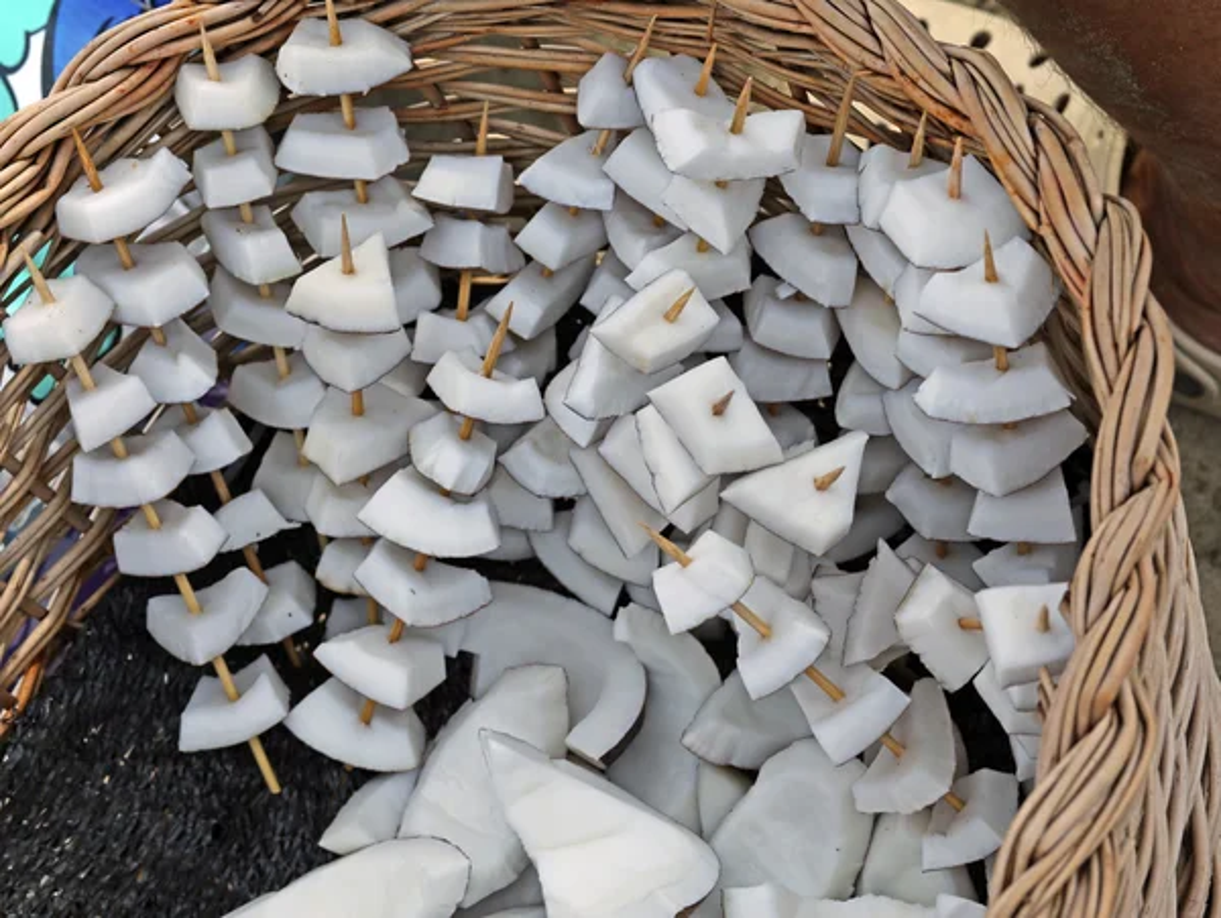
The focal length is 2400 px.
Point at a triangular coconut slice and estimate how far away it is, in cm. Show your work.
Pixel: (471, 782)
Edge pixels: (462, 902), (532, 666)
Span in pixels = √((532 − 462)² + (902 − 666)²) = 246 px
Actual span ≈ 10.0 cm
Distance = focal length × actual span / span in pixels = 2400 × 10.0 / 246 = 97.6 cm
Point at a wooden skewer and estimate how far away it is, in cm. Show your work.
Pixel: (808, 670)
Edge pixels: (642, 524), (963, 809)
Span in pixels = √((963 − 642)² + (809 − 524)²) = 429 px
Actual span ≈ 16.6 cm
Distance = focal length × actual span / span in pixels = 2400 × 16.6 / 429 = 92.9 cm
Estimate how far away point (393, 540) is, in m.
0.965
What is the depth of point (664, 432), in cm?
94.4
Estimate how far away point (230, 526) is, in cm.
101.1
